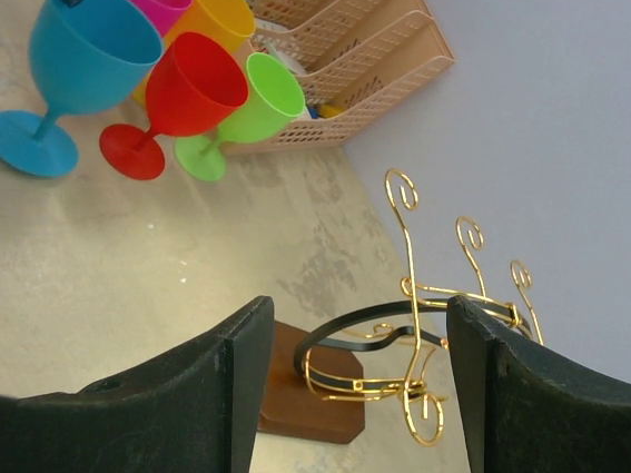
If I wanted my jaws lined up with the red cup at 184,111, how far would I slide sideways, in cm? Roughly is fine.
left: 17 centimetres
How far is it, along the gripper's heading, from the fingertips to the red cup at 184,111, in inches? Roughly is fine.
roughly 11 inches
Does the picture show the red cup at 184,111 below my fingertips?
no
